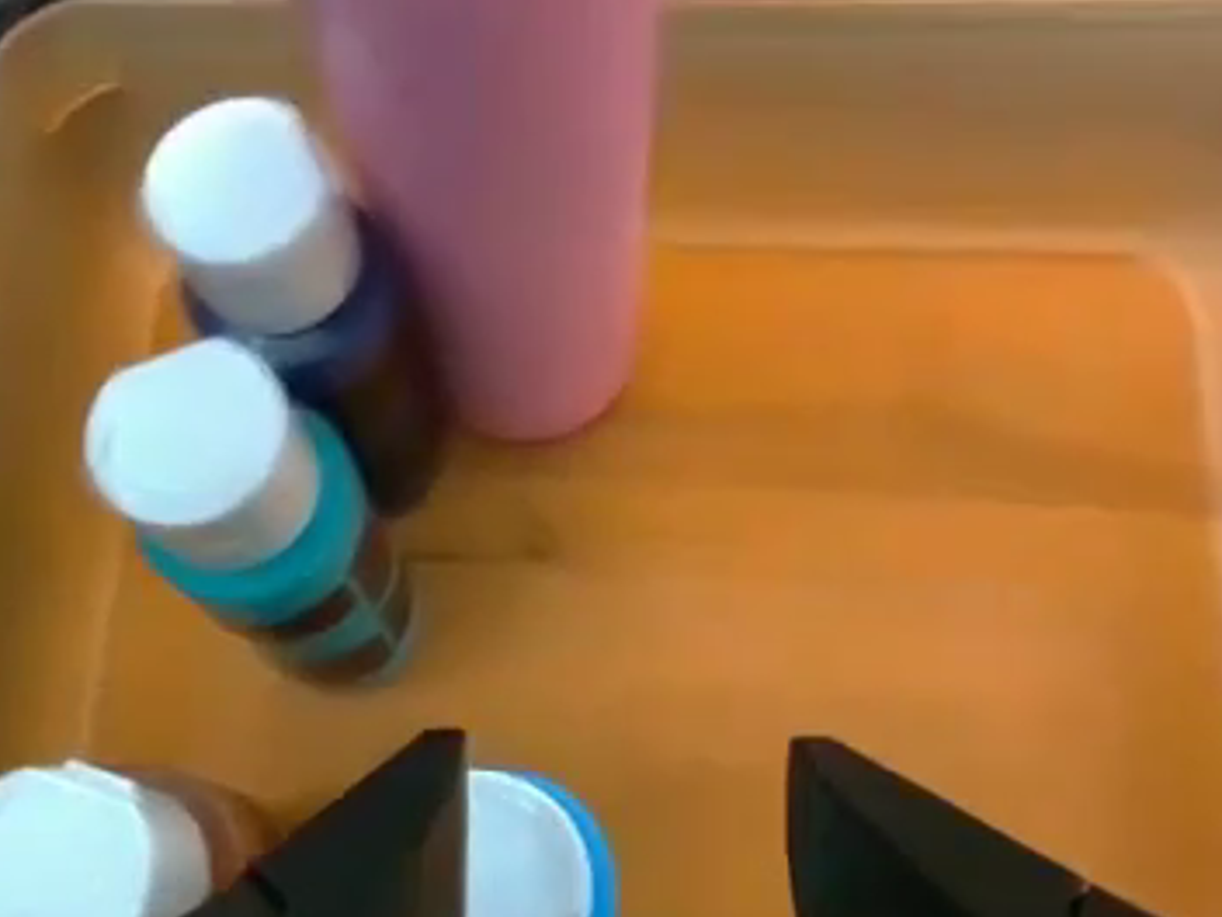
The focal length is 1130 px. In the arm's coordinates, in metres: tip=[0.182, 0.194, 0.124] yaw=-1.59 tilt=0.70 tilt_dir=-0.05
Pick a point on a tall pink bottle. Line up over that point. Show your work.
Tall pink bottle: at (477, 175)
Going straight down, the gripper lands at: (602, 829)
Gap right in the picture ≈ -0.015 m
Gap up in the picture ≈ 0.090 m
Picture right, in the arm's axes = (cos(yaw), sin(yaw)) = (cos(-1.59), sin(-1.59)) = (-0.019, -1.000)
Picture up, in the arm's axes = (-sin(yaw), cos(yaw)) = (1.000, -0.019)
Move = gap right × picture right + gap up × picture up = -0.015 × (-0.019, -1.000) + 0.090 × (1.000, -0.019) = (0.090, 0.013) m
Target = tip + move = (0.182, 0.194) + (0.090, 0.013) = (0.272, 0.207) m
Length of the move = √(0.090² + 0.013²) = 0.091 m
Lined up before moving (within 0.02 m)? 0.091 ≥ 0.02, so no
